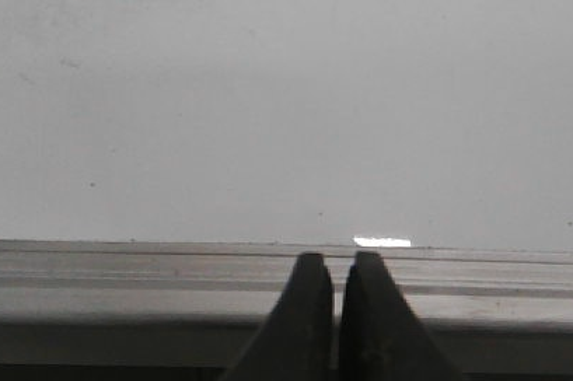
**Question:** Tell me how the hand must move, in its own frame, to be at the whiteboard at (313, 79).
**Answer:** 0.5 centimetres left, 1.6 centimetres up, 7.2 centimetres forward

